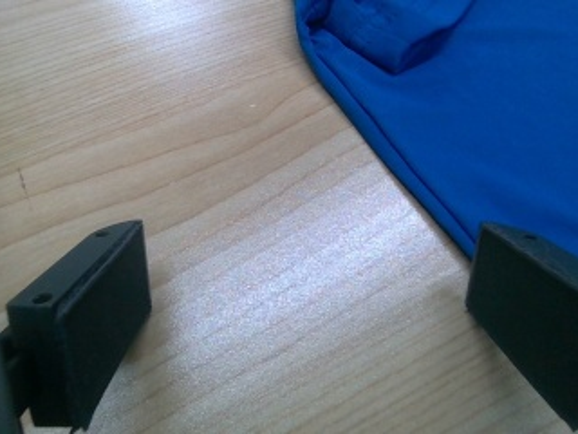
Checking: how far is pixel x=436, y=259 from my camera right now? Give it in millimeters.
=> 110 millimeters
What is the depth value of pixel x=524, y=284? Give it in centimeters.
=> 7.4 centimeters
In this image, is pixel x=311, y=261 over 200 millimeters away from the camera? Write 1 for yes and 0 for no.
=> 0
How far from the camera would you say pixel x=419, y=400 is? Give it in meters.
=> 0.092 meters
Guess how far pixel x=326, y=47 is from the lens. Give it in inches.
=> 5.7 inches
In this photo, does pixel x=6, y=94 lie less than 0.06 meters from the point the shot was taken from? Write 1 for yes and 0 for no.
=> 0
